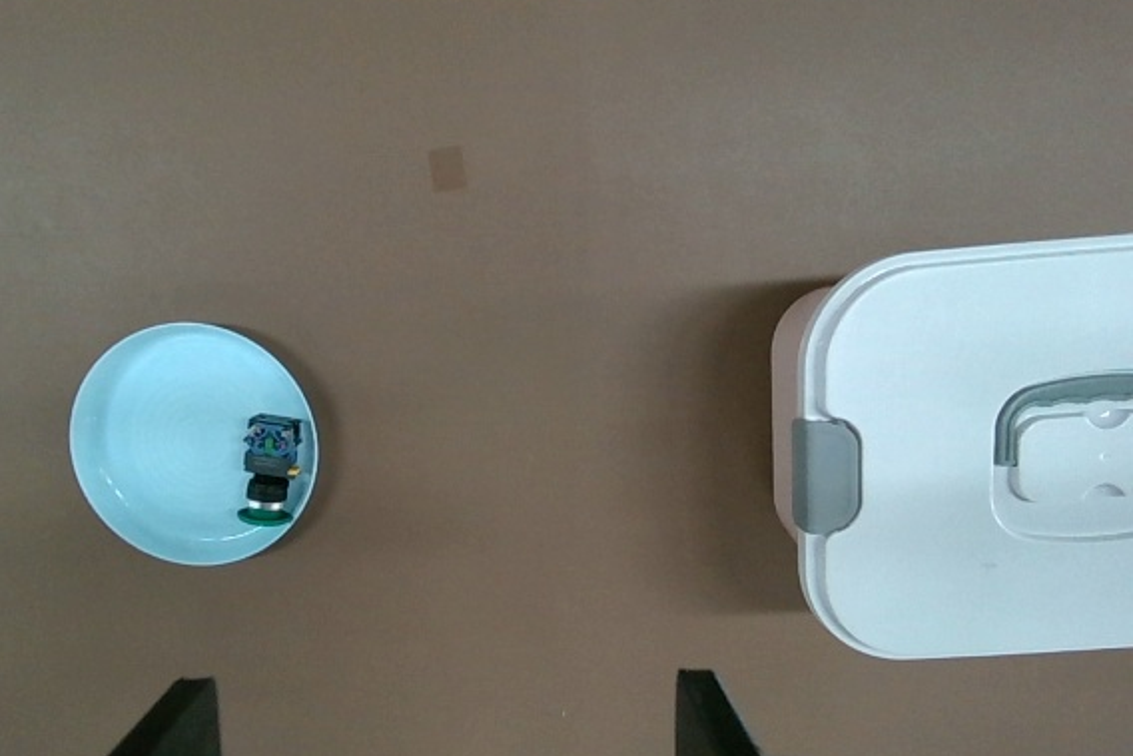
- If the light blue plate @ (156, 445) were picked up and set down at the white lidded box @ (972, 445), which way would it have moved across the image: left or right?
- Right
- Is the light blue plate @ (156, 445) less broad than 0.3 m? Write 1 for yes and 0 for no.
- 1
